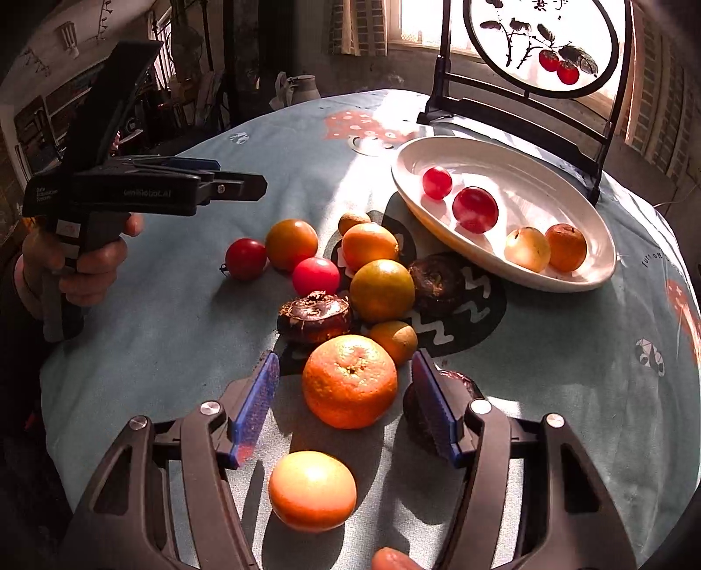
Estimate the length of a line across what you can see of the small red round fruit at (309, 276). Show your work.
Real span: about 3.1 cm
Opposite edges: (291, 278), (339, 274)
Span in the image = sqrt((339 - 291)^2 + (278 - 274)^2) = 48 px
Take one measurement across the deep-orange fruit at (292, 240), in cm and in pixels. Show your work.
Real span: about 3.7 cm
Opposite edges: (268, 257), (312, 228)
Span in the image = sqrt((312 - 268)^2 + (257 - 228)^2) = 53 px
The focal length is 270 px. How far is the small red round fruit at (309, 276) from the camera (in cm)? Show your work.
Distance from the camera = focal length * real span / span in the image = 270 * 3.1 / 48 = 17.4 cm
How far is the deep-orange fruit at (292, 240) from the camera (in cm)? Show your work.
Distance from the camera = focal length * real span / span in the image = 270 * 3.7 / 53 = 18.8 cm
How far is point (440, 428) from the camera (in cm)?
7.7
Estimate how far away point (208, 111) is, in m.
1.409
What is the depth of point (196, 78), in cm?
163.2
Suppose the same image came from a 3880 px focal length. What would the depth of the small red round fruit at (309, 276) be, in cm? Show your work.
Distance from the camera = focal length * real span / span in the image = 3880 * 3.1 / 48 = 250.6 cm
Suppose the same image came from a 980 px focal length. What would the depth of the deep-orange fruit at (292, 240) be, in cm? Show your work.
Distance from the camera = focal length * real span / span in the image = 980 * 3.7 / 53 = 68.4 cm
